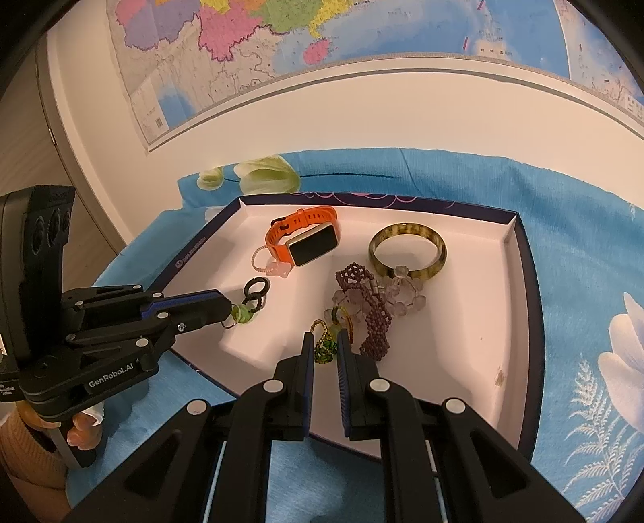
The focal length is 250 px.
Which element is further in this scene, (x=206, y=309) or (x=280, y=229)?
(x=280, y=229)

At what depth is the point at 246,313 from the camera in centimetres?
17.7

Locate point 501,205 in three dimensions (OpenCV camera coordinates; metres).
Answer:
(0.187, -0.076, 0.202)

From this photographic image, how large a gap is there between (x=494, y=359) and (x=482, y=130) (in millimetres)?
221

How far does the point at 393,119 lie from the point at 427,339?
9.00 inches

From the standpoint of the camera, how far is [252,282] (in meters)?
0.204

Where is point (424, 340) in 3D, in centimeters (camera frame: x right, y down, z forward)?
(6.0, 3.7, 13.6)

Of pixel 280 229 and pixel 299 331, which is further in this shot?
pixel 280 229

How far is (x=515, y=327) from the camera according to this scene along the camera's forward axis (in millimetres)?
118

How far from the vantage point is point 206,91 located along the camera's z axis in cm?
27.5

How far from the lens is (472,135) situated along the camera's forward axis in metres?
0.192

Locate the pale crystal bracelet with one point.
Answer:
(407, 296)

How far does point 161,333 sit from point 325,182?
25.4cm

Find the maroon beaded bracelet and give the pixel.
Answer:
(368, 310)

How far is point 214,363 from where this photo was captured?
159mm

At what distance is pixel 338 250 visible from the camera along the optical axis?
0.208 m

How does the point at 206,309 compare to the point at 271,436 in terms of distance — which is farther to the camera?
the point at 206,309

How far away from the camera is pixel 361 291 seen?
0.153m

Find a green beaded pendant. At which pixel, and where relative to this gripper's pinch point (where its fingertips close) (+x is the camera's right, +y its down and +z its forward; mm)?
[324, 350], offset (0, 3, 3)

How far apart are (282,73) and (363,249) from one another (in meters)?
0.245
